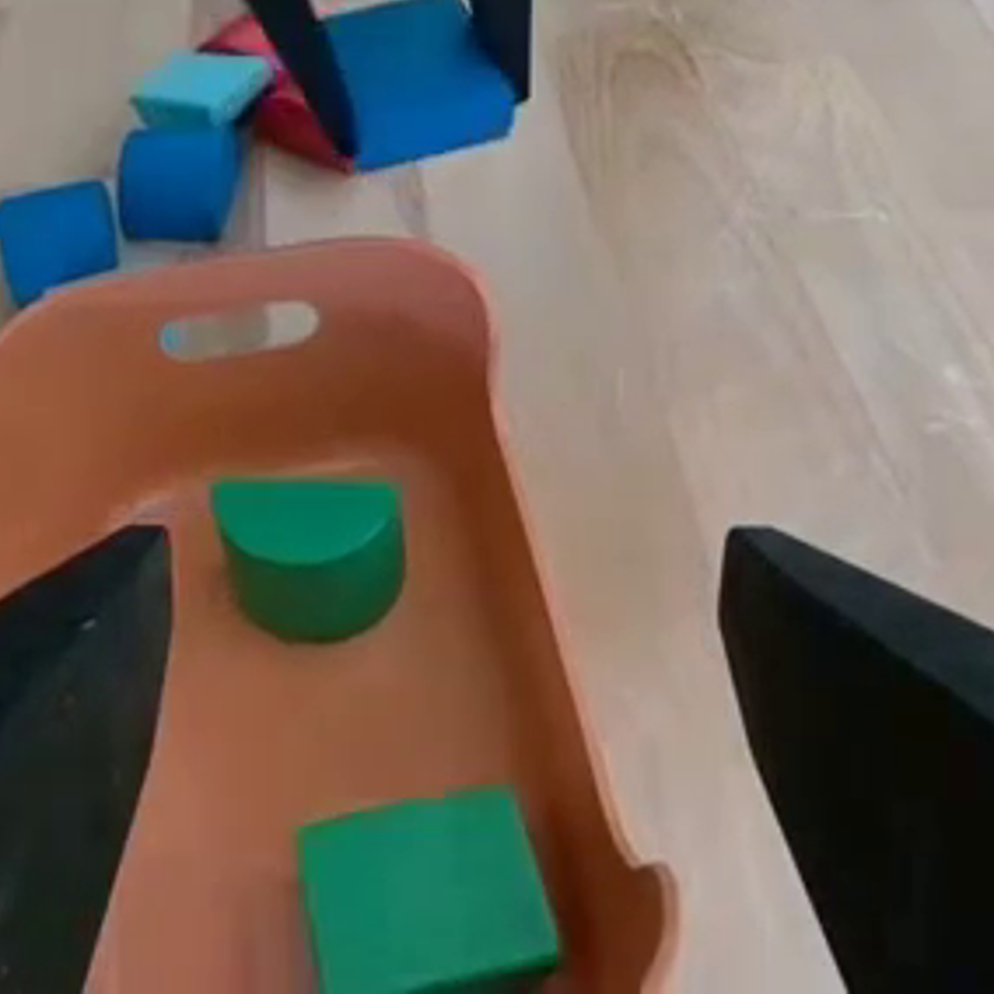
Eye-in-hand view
<question>What would you say the width of the green half-round block at (313, 526) is?
1: 75 mm
2: 35 mm
3: 17 mm
4: 8 mm</question>
<answer>2</answer>
<question>From where this photo was taken, how far away is the green half-round block at (313, 526)?
1: 224 mm
2: 136 mm</question>
<answer>1</answer>
<question>How far back from the lens is the red block at (281, 134)?
1: 350 mm
2: 517 mm
3: 763 mm</question>
<answer>1</answer>
<question>Estimate how far from the lens the light blue block at (204, 85) is.
1: 347 mm
2: 535 mm
3: 824 mm</question>
<answer>1</answer>
